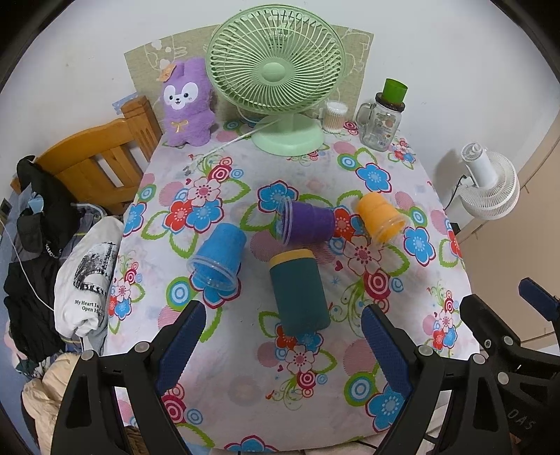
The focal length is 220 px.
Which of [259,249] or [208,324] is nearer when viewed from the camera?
[208,324]

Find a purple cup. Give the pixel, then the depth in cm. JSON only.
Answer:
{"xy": [308, 222], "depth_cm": 30.7}

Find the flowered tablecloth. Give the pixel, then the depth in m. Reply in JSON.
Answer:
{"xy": [217, 385], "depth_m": 0.253}

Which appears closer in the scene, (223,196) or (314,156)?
(223,196)

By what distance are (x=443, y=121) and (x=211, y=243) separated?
80.2 centimetres

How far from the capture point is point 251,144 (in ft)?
1.537

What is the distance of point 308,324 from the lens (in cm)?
25.5

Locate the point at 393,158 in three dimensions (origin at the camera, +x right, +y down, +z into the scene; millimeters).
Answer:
(287, -219, 469)

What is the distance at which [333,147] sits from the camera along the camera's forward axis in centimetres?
47.1

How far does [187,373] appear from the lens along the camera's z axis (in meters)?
0.258

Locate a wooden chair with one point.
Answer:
(98, 165)

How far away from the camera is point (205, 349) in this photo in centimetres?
27.7

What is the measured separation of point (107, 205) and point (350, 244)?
3.124 feet

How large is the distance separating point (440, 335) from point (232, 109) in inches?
27.75

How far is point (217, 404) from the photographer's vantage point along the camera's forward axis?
0.239m

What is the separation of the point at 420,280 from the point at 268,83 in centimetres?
41.8

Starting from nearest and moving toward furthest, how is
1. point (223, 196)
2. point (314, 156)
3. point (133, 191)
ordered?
point (223, 196)
point (314, 156)
point (133, 191)

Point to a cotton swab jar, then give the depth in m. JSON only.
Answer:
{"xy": [334, 116], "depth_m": 0.453}

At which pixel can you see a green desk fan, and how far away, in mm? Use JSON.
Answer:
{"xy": [277, 77], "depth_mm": 249}

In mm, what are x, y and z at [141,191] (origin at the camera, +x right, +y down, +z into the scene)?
(-320, -117, 406)

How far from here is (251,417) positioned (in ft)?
0.764

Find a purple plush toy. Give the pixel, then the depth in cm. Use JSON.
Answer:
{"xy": [187, 102], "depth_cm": 37.1}

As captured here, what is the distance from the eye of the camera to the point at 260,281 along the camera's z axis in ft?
1.074
